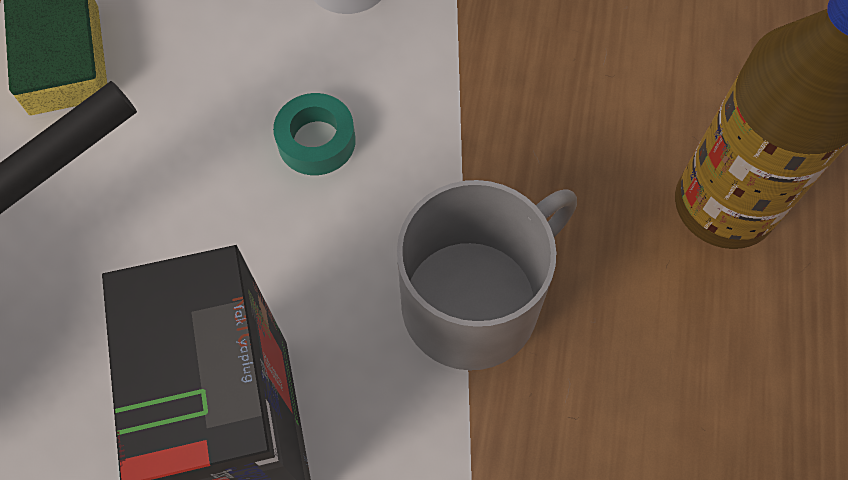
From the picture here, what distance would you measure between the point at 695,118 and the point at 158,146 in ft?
1.235

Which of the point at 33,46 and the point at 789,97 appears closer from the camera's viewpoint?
the point at 789,97

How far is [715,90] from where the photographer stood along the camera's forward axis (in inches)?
24.05

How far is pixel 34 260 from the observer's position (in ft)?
1.835

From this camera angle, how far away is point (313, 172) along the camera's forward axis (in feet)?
1.904

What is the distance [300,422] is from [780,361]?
298 millimetres

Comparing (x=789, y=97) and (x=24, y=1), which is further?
(x=24, y=1)

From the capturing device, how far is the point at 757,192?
0.491 m

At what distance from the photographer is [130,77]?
0.618 metres

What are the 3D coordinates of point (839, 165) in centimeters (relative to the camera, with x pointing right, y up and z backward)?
(28.5, 5.1, -58.6)

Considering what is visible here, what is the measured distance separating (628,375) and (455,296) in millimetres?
117

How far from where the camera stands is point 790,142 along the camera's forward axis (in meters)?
0.441

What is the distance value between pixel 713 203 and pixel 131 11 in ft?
1.446

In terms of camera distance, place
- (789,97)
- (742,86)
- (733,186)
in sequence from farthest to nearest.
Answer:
1. (733,186)
2. (742,86)
3. (789,97)

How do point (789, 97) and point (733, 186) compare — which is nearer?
point (789, 97)

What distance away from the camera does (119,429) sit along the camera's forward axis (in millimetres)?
360

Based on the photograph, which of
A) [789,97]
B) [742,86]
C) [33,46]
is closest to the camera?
[789,97]

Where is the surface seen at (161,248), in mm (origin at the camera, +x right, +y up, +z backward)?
(-173, -6, -562)

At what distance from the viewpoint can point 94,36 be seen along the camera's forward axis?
0.607m

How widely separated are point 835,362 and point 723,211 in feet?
0.386

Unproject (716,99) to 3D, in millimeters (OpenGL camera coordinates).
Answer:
(208, 100, -608)

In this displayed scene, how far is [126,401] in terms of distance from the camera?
14.37 inches

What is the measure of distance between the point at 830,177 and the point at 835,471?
0.199 metres
